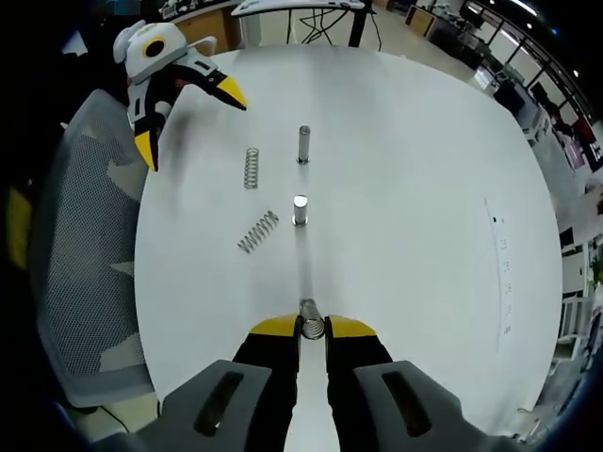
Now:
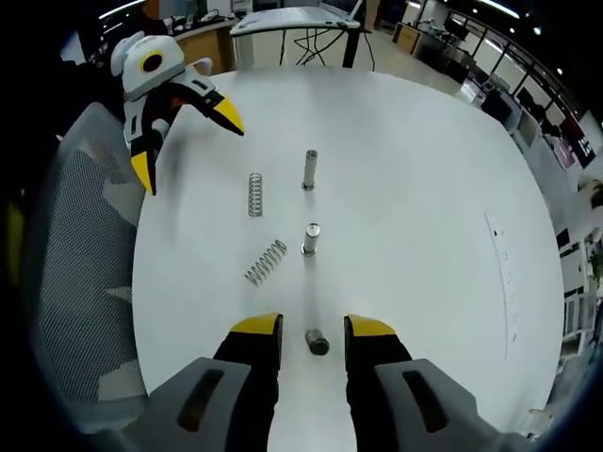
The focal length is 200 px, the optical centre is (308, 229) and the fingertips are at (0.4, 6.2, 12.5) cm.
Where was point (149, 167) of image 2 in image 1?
[151, 145]
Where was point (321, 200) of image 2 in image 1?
[315, 174]
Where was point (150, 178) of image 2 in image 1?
[152, 156]
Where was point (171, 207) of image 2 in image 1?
[173, 183]
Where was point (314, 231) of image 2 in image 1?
[301, 201]
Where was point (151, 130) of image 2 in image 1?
[153, 111]
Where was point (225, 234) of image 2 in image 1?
[222, 205]
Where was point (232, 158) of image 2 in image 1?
[232, 134]
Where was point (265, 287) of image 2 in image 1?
[257, 256]
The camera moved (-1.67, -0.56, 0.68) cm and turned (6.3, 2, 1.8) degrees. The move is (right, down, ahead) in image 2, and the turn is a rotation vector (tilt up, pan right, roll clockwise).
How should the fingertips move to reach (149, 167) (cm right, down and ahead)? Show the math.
Match in image 1: (151, 145)
Lens distortion: too large to triangulate
Depth by eye ≈ 14.8 cm
Right of the camera ≈ -16.2 cm
Down from the camera ≈ -6.4 cm
From the fingertips = (right, down, depth) − fingertips = (-16.2, -6.4, 14.8) − (0.4, 6.2, 12.5) = (-16.6, -12.6, 2.3) cm
Is that point where the fingertips would close? no
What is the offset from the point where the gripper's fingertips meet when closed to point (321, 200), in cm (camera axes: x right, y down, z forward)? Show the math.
Match in image 1: (315, 174)
Lens distortion: small
Without the rotation = (315, 174) rotated by (-6.3, -2, -1.8) degrees = (307, 197)
Shift in x = 307 − 321 = -14 px
Pixels from centre = 307 − 308 = -1 px
Depth = (focal length × move right − pixels from centre × move ahead) ÷ shift = (200 × (-1.67) − (-1) × 0.68) ÷ (-14) = (-334 − (-0.68)) ÷ (-14) = -333.32 ÷ (-14) = 23.8 cm
Right of the camera ≈ 1.6 cm
Down from the camera ≈ -3.6 cm
From the fingertips = (right, down, depth) − fingertips = (1.6, -3.6, 23.8) − (0.4, 6.2, 12.5) = (1.2, -9.8, 11.3) cm
Is that point where the fingertips would close? no
